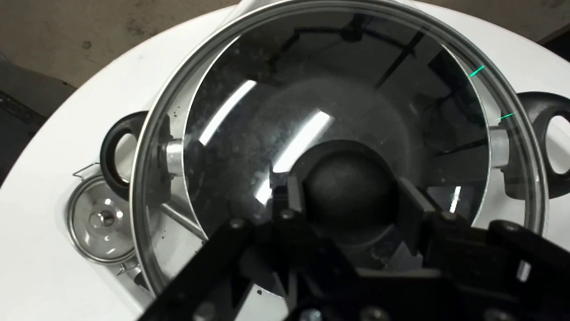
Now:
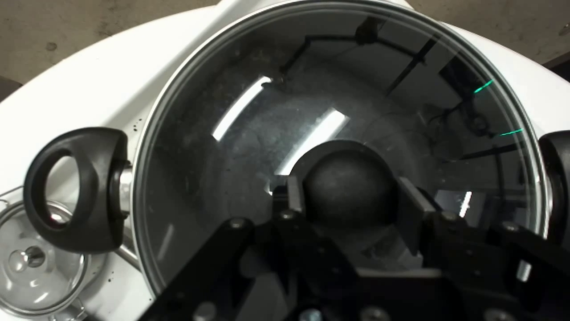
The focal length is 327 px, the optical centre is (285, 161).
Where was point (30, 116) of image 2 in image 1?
[90, 108]
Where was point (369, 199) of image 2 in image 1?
moved
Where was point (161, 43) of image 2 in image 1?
[191, 41]
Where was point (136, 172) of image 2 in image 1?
[184, 145]
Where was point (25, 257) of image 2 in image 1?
[101, 217]
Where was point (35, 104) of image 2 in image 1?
[93, 98]
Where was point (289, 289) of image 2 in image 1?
on the gripper
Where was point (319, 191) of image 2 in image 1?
moved
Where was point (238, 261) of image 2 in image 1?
on the gripper
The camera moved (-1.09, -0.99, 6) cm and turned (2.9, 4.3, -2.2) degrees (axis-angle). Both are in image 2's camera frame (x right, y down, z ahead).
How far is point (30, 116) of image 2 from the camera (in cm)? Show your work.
Match in image 1: (90, 108)
Lens distortion: small
Corrected for the turn = (90, 108) rotated by (-2.9, -4.3, 2.2) degrees = (59, 114)
Parallax in x = 59 − 30 = 29 px
Pixels from centre = 59 − 285 = -226 px
Depth = (focal length × move right − pixels from centre × move ahead) / parallax = (327 × (-1.09) − (-226) × 6) / 29 = (-356.43 − (-1356)) / 29 = 999.57 / 29 = 34.5 cm
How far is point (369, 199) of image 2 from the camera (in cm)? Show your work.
Match in image 1: it moved, so can't triangulate
Estimated depth ≈ 15.7 cm
